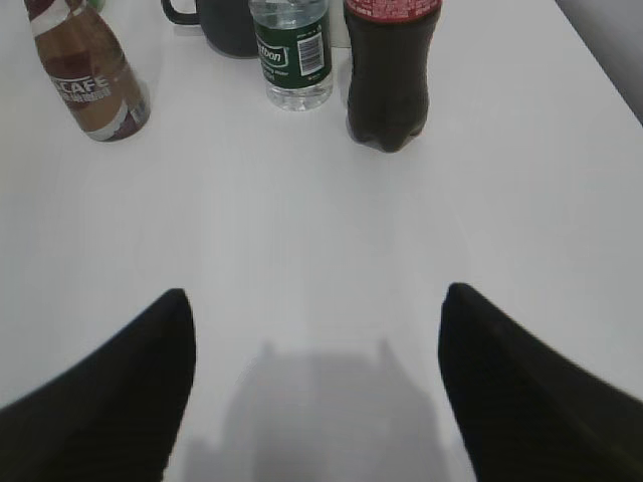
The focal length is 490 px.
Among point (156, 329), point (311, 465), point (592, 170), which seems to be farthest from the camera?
point (592, 170)

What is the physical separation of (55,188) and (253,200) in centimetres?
15.4

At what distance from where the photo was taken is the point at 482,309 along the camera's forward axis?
104mm

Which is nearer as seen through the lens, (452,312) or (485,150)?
(452,312)

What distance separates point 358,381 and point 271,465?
6.3 centimetres

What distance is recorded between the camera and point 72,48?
0.337 m

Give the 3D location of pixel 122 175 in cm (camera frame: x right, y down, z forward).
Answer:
(-15.6, -3.7, 38.3)

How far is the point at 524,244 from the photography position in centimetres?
32.6

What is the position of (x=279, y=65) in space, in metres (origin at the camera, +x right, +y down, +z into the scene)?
(-0.034, -0.121, 0.380)

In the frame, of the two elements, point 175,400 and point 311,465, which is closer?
point 175,400

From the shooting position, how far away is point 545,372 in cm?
8.2

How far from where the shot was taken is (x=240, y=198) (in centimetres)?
36.3

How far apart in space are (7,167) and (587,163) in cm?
44.4

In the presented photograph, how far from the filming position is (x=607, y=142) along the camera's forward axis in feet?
1.223

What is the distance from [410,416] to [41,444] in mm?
231

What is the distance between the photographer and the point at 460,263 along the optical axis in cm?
32.1

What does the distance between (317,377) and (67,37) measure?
10.81 inches

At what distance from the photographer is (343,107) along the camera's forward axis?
41.5 cm

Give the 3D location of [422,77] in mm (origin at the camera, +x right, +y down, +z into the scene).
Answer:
(68, -100, 343)

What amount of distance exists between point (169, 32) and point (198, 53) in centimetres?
5.0

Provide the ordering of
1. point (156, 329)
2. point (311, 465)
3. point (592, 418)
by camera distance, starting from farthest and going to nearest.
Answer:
point (311, 465), point (156, 329), point (592, 418)

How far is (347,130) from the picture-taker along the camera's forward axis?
0.399m

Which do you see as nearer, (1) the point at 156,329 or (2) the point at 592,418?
(2) the point at 592,418
